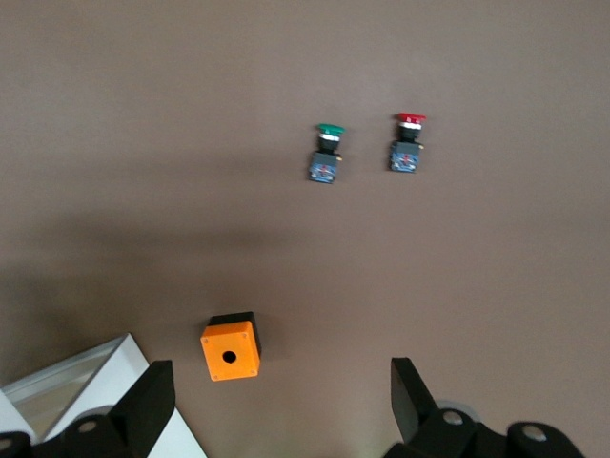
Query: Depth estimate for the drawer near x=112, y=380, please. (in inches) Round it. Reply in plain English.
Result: Measured from the camera, the drawer near x=112, y=380 is 21 inches away.
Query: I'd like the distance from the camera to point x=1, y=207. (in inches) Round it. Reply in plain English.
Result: The distance between the lens and point x=1, y=207 is 22 inches.
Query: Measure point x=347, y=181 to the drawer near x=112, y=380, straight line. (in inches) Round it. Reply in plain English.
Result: A straight line from point x=347, y=181 to the drawer near x=112, y=380 would be 17 inches long.
